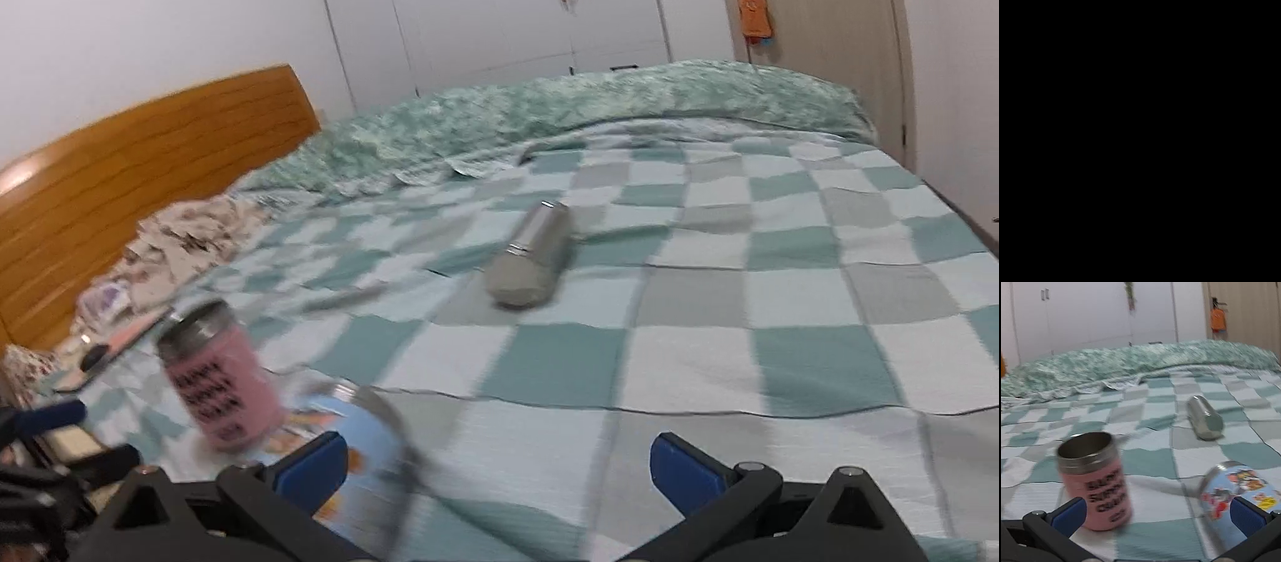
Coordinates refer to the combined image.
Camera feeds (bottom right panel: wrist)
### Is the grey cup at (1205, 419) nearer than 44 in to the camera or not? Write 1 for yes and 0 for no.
1

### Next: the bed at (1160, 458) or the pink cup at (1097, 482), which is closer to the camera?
Going with the pink cup.

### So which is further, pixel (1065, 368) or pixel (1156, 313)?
Pixel (1156, 313) is further away.

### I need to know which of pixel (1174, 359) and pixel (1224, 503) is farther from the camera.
Pixel (1174, 359) is deeper.

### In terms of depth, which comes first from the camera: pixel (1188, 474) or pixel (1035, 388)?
That would be pixel (1188, 474).

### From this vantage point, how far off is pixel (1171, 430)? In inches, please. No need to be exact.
Its depth is about 21 in.

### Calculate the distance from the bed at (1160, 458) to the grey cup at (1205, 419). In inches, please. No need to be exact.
Looks like 5 in.

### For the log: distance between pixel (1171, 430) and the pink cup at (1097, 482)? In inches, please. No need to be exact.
Roughly 12 in in a straight line.

